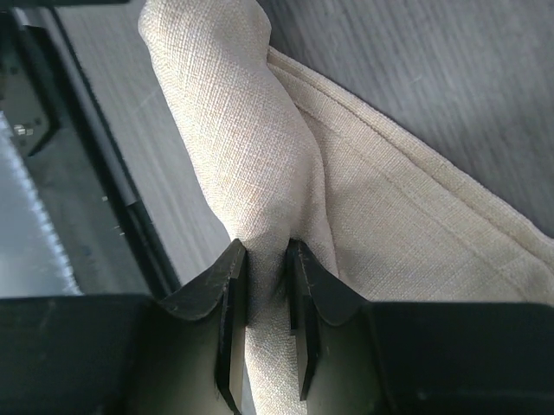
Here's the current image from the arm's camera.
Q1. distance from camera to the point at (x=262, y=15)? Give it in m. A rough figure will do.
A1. 0.13

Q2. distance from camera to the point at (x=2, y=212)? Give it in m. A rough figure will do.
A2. 0.37

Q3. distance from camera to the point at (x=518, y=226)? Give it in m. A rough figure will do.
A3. 0.11

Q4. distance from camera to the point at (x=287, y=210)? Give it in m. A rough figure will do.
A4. 0.13

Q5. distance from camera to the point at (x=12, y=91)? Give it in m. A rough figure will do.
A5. 0.26

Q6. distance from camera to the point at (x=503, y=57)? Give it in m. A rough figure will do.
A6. 0.10

